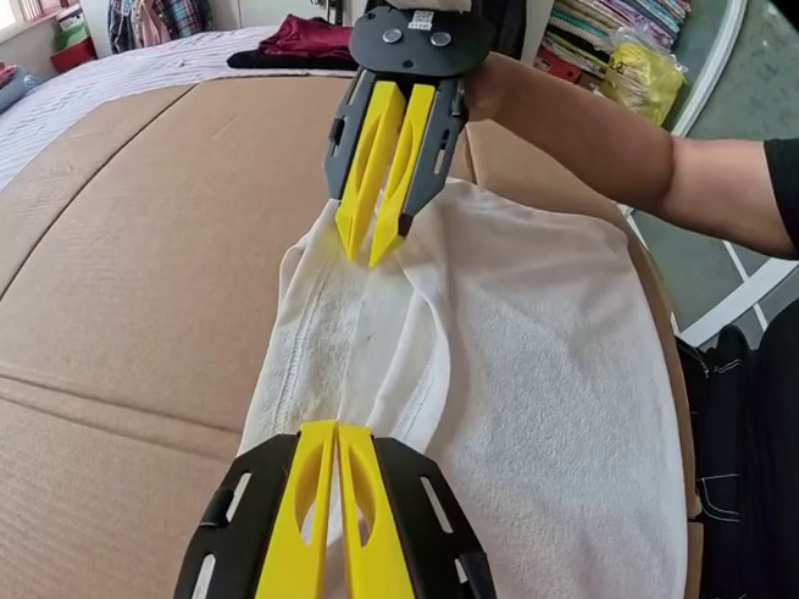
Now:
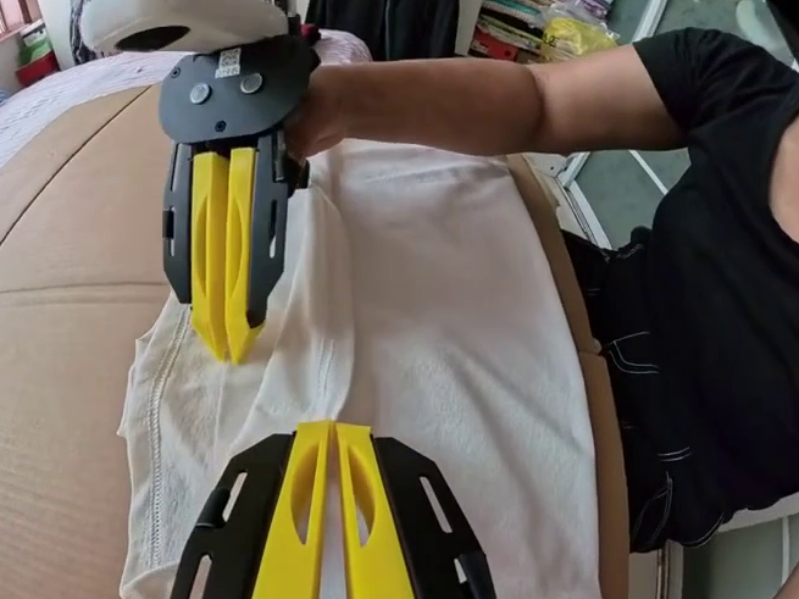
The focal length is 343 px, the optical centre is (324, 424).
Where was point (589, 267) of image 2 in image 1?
[692, 381]
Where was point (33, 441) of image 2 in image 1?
out of view
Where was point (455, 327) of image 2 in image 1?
[588, 524]
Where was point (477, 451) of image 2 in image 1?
out of view
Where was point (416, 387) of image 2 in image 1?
out of view
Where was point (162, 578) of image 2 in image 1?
out of view
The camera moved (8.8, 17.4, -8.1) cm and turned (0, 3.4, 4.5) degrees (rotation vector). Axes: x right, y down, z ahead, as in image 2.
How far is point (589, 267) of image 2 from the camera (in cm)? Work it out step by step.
In image 1: (692, 381)
Lens distortion: too large to triangulate
Estimated depth: about 47.7 cm
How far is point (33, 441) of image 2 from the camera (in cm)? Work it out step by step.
In image 1: out of view, so can't triangulate
Estimated depth: about 29.2 cm
